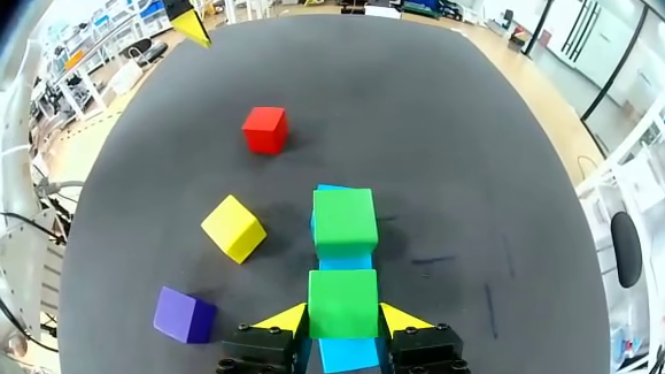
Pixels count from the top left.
- Estimate the green cube at (x=342, y=296)'s real width, not how big it looks in the image. Answer in a sentence.
- That'd be about 2.8 centimetres.
- please estimate depth for the yellow cube at (x=231, y=226)
Tell me briefly.
- 14.0 centimetres from the camera.
- Measure the straight-line distance from the purple cube at (x=185, y=318) to the yellow cube at (x=231, y=226). Answer in a sentence.
- My estimate is 6.6 centimetres.
